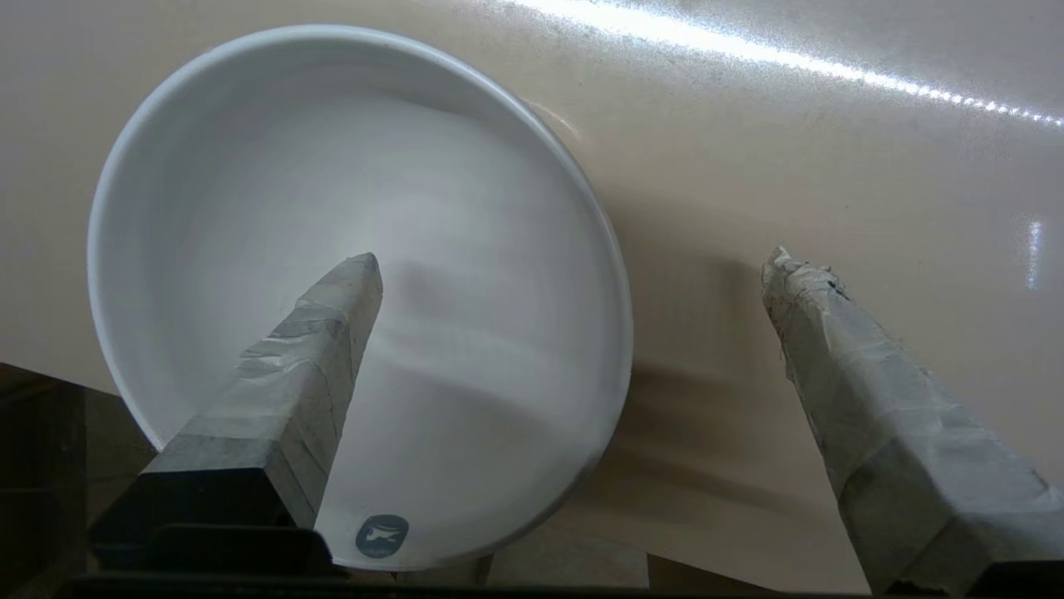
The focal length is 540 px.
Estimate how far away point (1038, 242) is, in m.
0.139
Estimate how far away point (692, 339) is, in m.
0.158
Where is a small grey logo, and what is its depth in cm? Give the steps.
Position in the image: (382, 536)
Opposite edges: (361, 525), (401, 545)
Size in pixels = sqrt((401 - 361)**2 + (545 - 525)**2) = 45 px
Actual size ~ 1.1 cm
Depth = focal length * actual size / size in pixels = 540 * 1.1 / 45 = 13.2 cm
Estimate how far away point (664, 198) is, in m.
0.146
